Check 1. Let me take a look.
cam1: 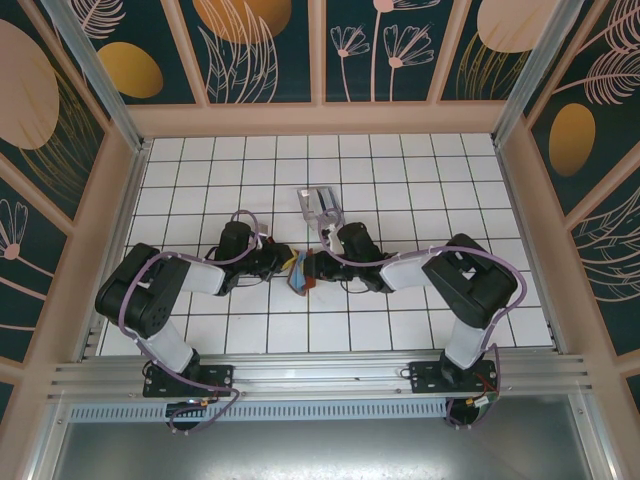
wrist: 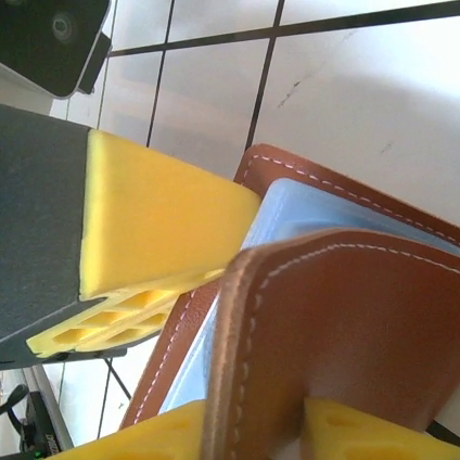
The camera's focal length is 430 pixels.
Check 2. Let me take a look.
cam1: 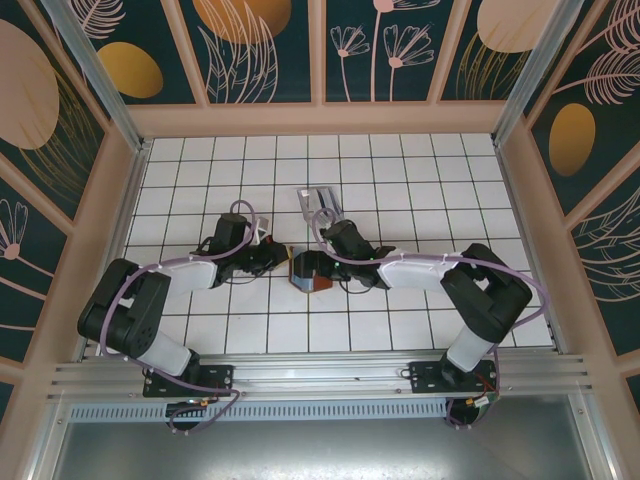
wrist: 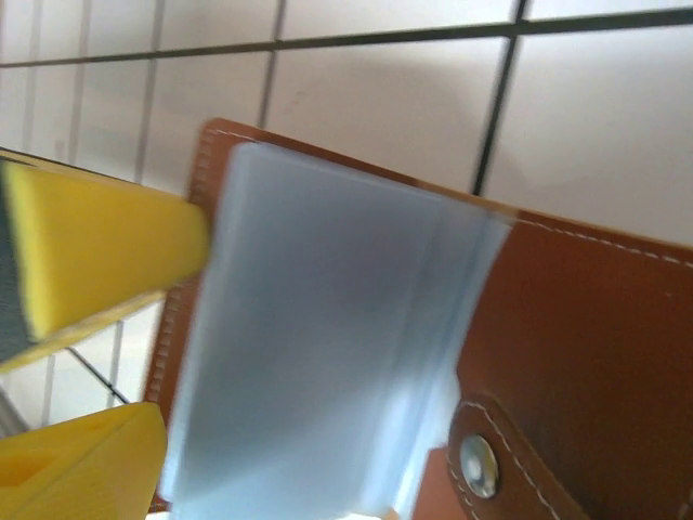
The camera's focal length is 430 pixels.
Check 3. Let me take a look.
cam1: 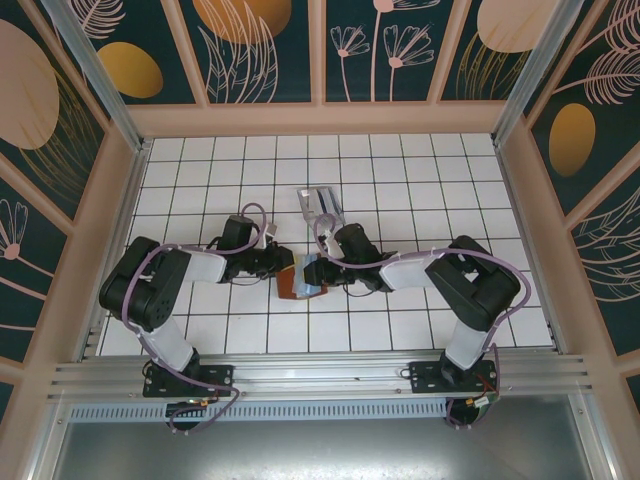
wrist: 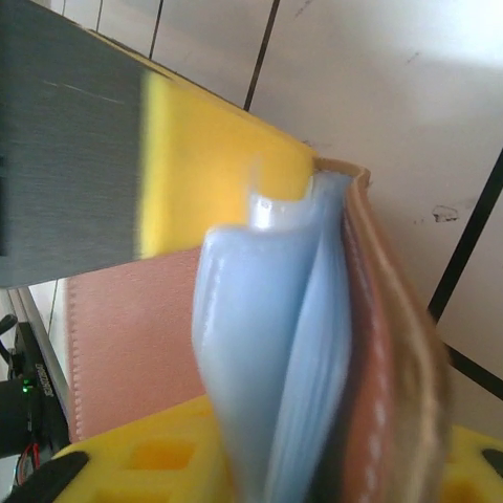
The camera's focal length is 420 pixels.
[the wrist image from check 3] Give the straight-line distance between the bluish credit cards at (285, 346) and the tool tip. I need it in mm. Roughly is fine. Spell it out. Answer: Thirty-two millimetres.
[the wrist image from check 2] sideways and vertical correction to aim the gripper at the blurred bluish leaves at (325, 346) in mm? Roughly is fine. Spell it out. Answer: Eight millimetres to the left, then three millimetres up.
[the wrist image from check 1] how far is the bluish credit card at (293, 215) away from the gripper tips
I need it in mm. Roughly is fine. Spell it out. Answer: Forty-six millimetres.
